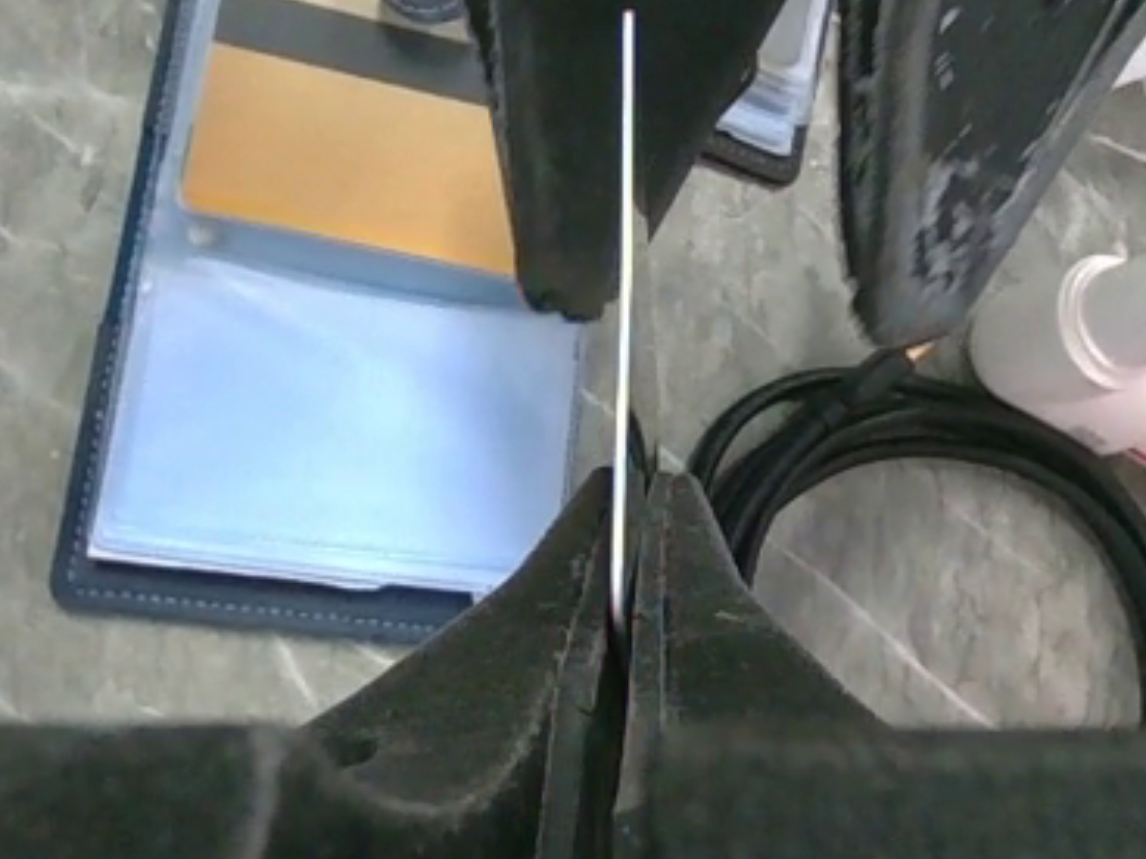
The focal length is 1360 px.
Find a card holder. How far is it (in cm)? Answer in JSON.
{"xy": [322, 449], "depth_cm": 28.4}
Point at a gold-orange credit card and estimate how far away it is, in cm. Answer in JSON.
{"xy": [340, 129], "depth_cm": 29.0}
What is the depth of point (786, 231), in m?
0.35
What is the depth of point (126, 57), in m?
0.29
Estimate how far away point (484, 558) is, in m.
0.29
